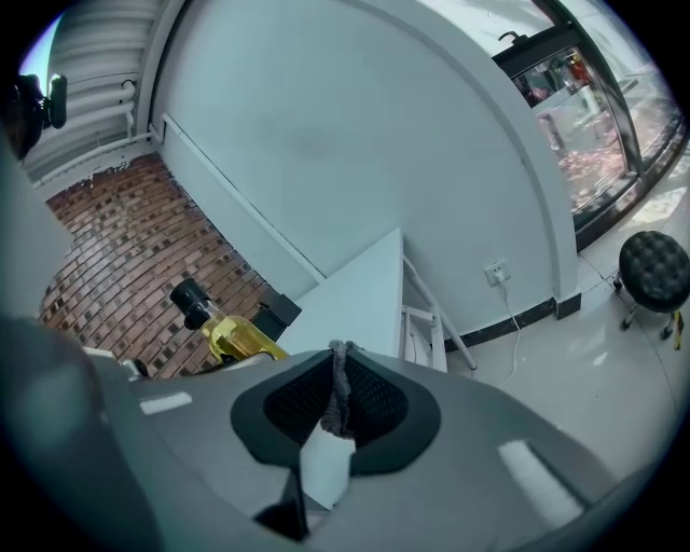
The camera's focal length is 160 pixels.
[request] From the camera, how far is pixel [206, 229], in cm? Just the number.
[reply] 80.8
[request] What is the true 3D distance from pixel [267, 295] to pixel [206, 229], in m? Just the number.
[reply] 0.694
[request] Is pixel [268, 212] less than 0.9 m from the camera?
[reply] yes
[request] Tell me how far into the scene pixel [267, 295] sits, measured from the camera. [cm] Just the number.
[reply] 59.2
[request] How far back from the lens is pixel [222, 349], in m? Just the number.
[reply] 0.123
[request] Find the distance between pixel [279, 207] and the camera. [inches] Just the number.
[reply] 24.3
